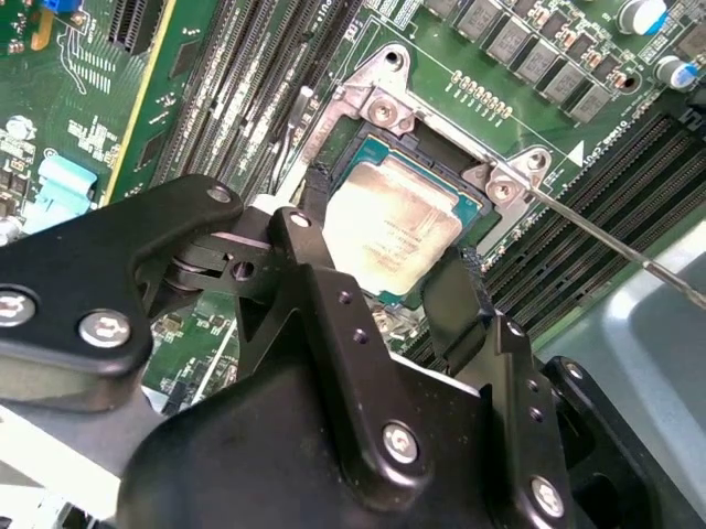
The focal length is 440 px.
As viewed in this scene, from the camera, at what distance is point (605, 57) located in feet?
0.40

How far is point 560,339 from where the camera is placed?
0.18m

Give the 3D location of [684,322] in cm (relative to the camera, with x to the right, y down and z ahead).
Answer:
(11.0, 2.0, 14.3)

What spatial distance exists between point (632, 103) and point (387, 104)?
0.240ft

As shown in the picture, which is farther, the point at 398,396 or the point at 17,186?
the point at 17,186

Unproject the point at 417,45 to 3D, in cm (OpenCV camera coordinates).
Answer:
(1.9, -6.1, 12.3)

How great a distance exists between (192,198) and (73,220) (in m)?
0.03

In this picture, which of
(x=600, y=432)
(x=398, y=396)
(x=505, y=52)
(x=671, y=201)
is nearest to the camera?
(x=398, y=396)

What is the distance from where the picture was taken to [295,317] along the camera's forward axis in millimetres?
88

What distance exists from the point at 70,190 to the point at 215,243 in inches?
3.55

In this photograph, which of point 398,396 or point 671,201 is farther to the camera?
point 671,201

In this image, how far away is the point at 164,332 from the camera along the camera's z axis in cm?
19.5

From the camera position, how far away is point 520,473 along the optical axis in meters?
0.07

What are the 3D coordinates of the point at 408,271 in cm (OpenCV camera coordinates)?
(2.1, 0.3, 15.9)

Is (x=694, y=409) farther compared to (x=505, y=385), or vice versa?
(x=694, y=409)

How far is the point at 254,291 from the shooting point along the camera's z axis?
107 mm

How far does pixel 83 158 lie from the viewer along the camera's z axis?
0.15m

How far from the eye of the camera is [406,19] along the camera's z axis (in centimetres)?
12.0

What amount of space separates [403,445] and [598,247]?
4.97 inches

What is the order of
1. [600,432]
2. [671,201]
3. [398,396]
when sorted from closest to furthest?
[398,396]
[600,432]
[671,201]

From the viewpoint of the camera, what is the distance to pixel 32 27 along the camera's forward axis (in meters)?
0.11

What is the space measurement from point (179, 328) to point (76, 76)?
106mm
